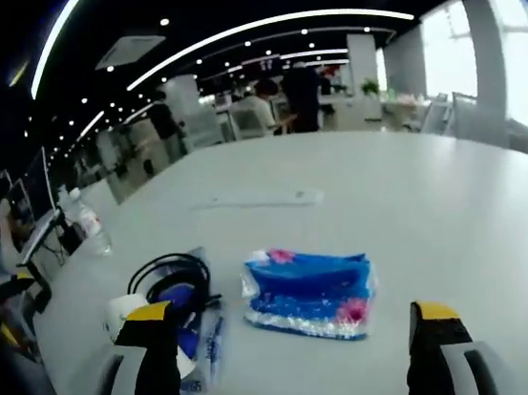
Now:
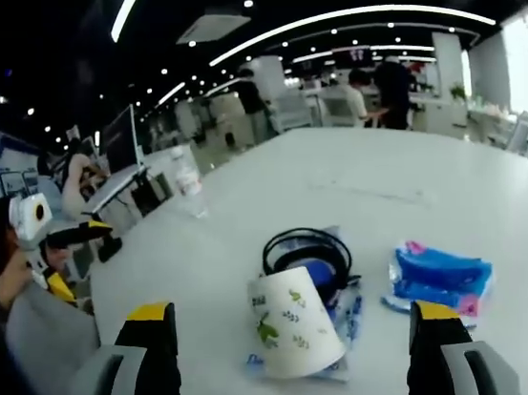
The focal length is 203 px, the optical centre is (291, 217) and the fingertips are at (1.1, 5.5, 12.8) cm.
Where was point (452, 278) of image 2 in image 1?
[320, 284]
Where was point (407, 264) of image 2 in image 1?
[262, 277]
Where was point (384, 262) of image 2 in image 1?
[239, 278]
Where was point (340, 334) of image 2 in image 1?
[198, 356]
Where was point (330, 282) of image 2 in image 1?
[189, 305]
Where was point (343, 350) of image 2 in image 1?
[195, 372]
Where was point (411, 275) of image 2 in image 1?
[270, 288]
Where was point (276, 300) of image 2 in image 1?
[114, 325]
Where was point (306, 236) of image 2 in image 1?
[174, 261]
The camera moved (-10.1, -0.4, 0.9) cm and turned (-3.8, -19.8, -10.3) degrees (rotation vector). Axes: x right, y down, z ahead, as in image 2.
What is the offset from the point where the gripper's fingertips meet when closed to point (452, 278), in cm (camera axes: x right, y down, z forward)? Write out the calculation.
Same point in image 1: (320, 284)
Lens distortion: too large to triangulate
Depth: about 16.8 cm
Right of the camera: about 18.1 cm
Down from the camera: about 6.9 cm
Offset = (right, down, depth) - fingertips = (18.1, 6.9, 16.8) - (1.1, 5.5, 12.8) = (17.0, 1.4, 4.0) cm
Would the fingertips close on that exact spot? no
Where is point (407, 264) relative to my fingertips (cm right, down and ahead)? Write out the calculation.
Same point in image 1: (262, 277)
Lens distortion: too large to triangulate
Depth: about 20.2 cm
Right of the camera: about 13.3 cm
Down from the camera: about 5.5 cm
Offset = (right, down, depth) - fingertips = (13.3, 5.5, 20.2) - (1.1, 5.5, 12.8) = (12.2, 0.0, 7.4) cm
Would the fingertips close on that exact spot? no
